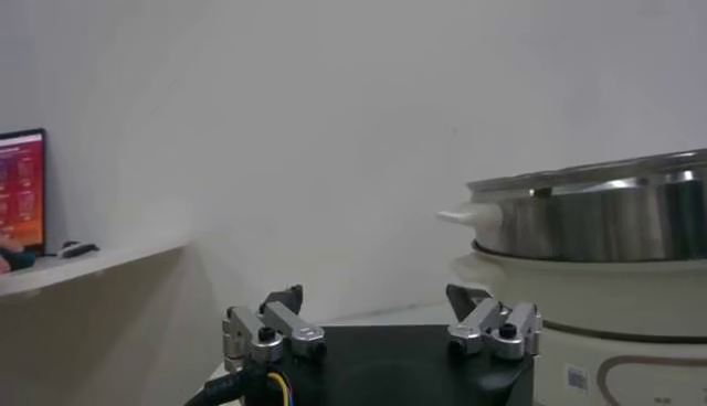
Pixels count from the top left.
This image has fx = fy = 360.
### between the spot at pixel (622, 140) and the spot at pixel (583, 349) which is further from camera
The spot at pixel (622, 140).

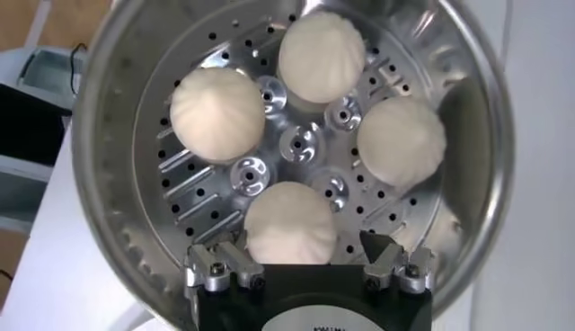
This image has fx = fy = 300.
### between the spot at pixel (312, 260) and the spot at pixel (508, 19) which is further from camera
The spot at pixel (508, 19).

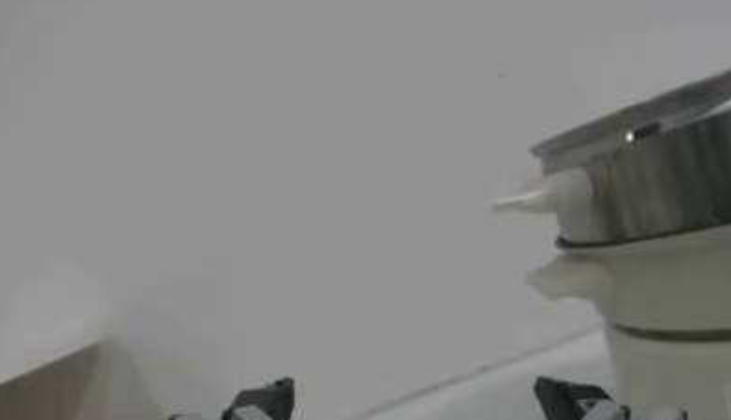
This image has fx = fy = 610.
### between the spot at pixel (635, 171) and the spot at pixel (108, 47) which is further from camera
The spot at pixel (108, 47).

